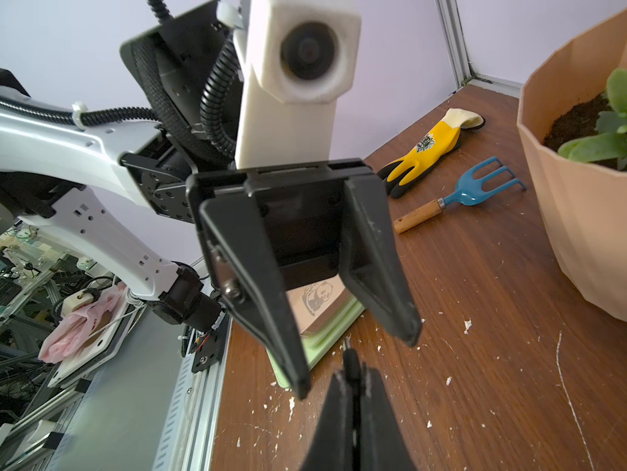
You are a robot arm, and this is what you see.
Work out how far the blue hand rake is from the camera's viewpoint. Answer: around 36.8 cm
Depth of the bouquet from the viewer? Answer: This image doesn't seem to have a bouquet in it.
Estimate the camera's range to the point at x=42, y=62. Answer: around 56.6 cm
